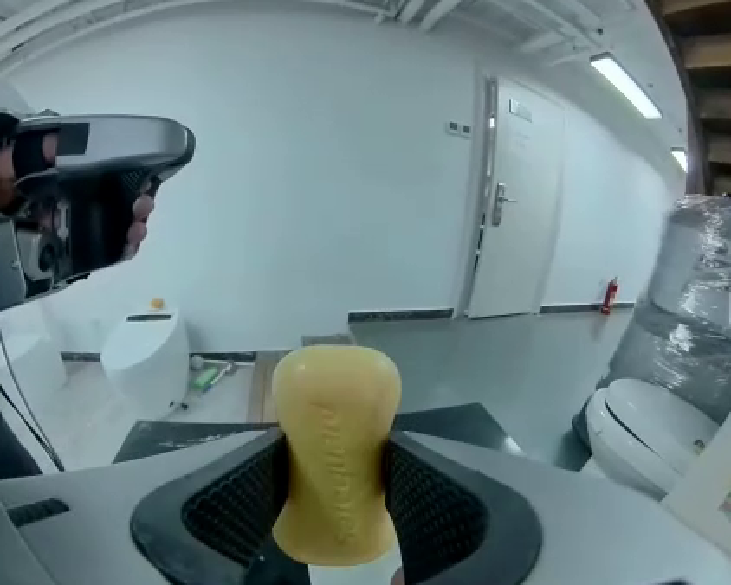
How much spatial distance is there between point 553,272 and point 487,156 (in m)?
1.348

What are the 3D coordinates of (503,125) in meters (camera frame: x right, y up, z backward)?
(1.065, 1.263, -1.729)

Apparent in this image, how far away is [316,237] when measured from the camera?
5.561 ft

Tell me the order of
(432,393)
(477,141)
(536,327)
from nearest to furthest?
1. (432,393)
2. (477,141)
3. (536,327)

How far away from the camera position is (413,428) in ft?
1.072

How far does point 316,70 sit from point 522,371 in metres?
2.340

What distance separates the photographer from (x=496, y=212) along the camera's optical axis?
1938 millimetres

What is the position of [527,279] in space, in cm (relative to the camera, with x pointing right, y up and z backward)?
(149.9, 13.0, -227.1)

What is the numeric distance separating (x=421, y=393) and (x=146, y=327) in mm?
1619

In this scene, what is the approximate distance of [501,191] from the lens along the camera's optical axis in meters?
1.894

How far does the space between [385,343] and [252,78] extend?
1.922 meters

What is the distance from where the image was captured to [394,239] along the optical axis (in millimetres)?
1848

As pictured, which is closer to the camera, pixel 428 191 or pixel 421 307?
pixel 428 191

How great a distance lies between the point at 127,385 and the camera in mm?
954

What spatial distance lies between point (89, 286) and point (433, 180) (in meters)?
2.609

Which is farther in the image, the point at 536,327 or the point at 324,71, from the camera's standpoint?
the point at 536,327

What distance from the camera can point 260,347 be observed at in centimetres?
184.6

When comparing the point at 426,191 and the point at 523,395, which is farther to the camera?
the point at 426,191

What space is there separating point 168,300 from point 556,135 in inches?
132.56

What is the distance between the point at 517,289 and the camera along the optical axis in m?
2.270

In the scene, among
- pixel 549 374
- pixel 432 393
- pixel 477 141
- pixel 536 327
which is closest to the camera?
pixel 432 393

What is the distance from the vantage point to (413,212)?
5.970 ft

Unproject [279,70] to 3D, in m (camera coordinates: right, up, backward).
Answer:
(-0.488, 1.389, -1.298)
